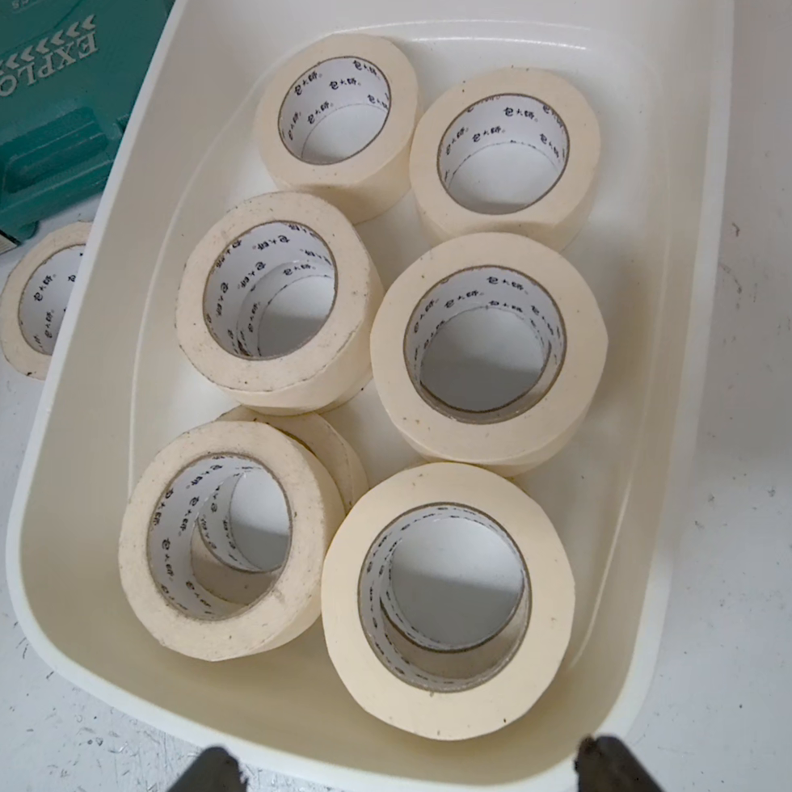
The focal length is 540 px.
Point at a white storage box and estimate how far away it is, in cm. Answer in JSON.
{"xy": [643, 53], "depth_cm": 35.3}
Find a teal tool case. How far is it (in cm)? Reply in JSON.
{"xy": [18, 73], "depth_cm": 41.6}
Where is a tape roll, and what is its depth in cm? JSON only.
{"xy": [336, 111], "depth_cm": 41.0}
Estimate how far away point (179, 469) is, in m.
0.294
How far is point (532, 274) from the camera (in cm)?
27.8
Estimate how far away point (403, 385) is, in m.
0.281
